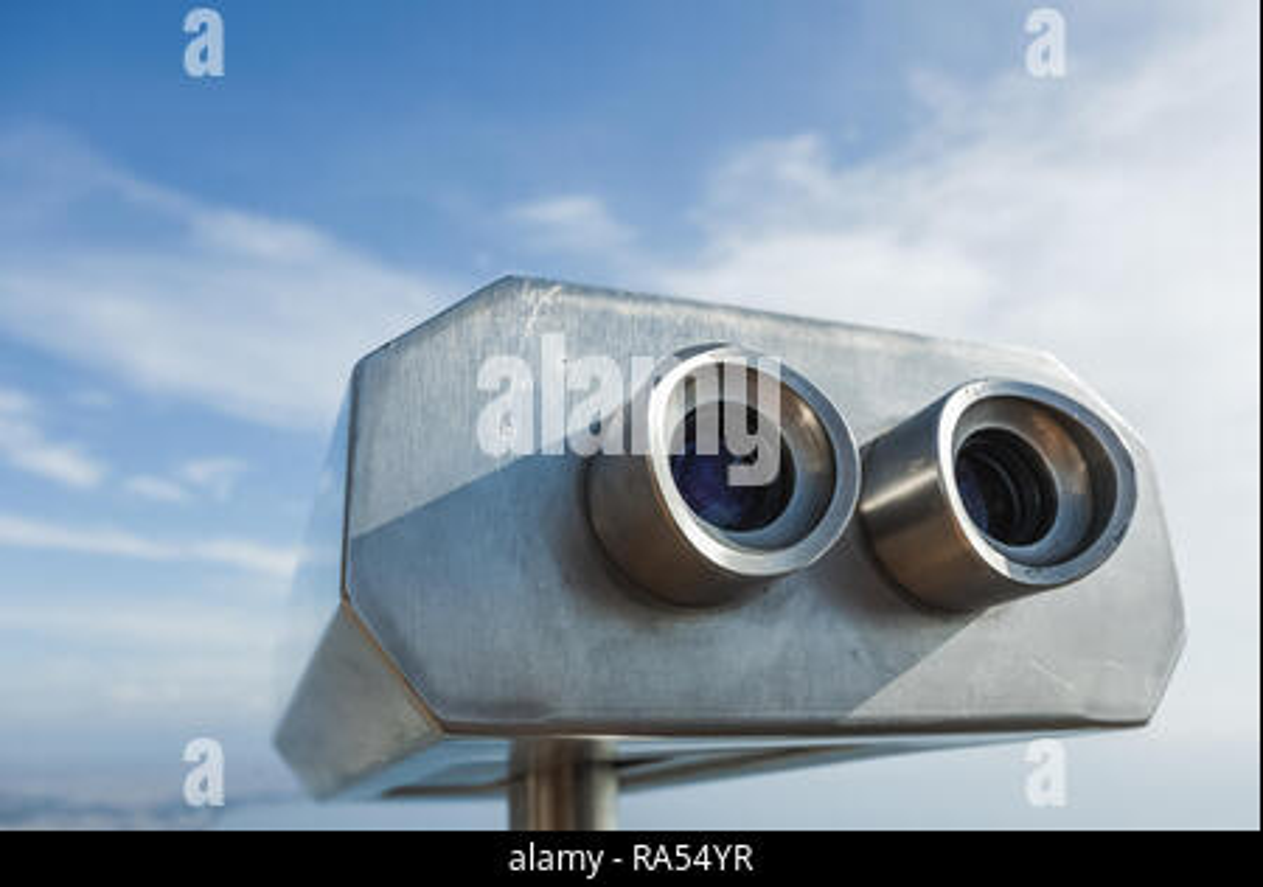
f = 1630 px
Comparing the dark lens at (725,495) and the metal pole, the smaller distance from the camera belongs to the dark lens.
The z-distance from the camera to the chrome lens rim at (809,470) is 387 mm.
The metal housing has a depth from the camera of 368 mm.
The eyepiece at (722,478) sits 394 mm from the camera.
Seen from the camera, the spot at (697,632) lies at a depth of 377 mm.
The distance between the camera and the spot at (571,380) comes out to 386 mm.
